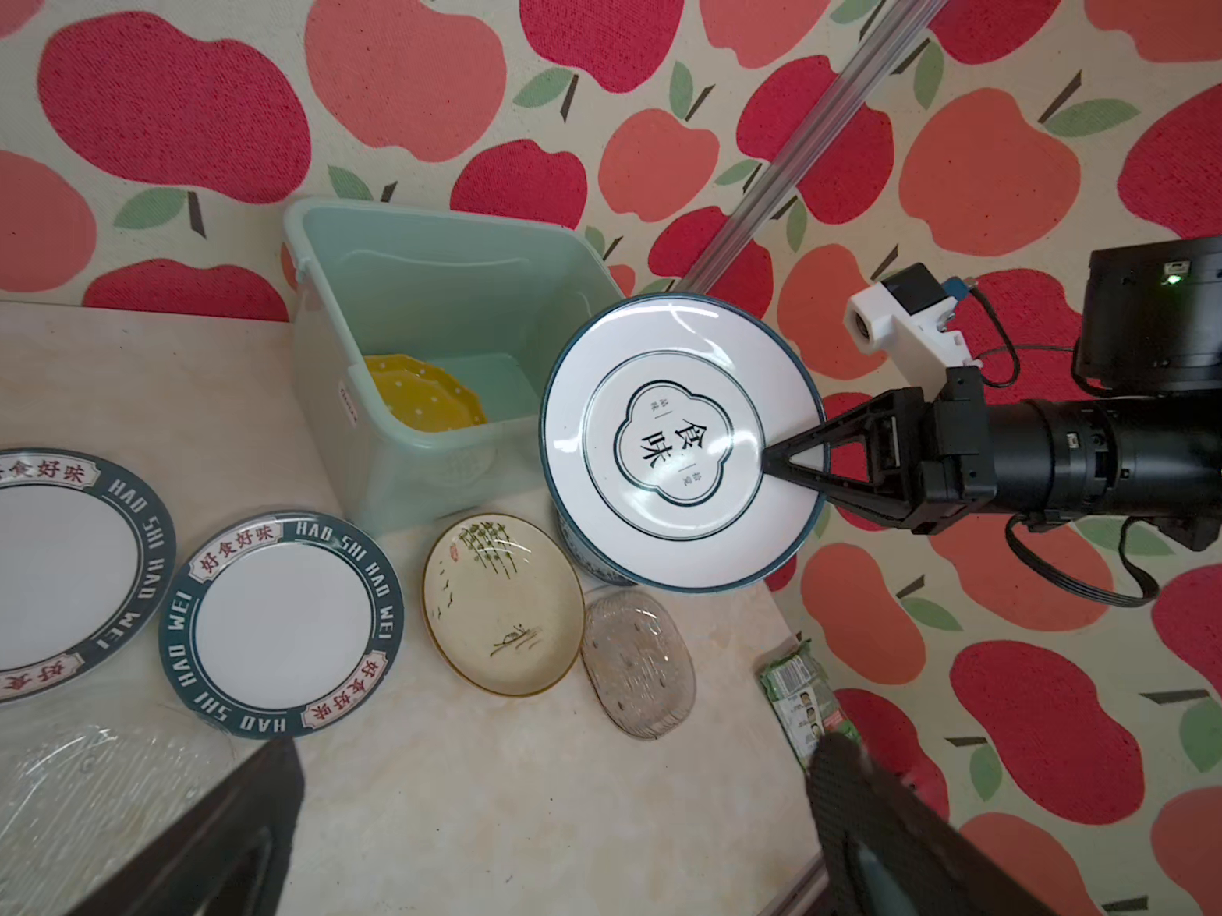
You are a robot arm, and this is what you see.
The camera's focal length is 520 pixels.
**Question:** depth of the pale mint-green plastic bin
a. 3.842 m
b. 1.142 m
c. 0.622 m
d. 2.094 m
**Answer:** c

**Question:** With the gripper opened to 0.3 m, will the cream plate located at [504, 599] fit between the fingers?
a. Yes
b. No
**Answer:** a

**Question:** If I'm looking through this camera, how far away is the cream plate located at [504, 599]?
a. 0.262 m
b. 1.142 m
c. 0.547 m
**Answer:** c

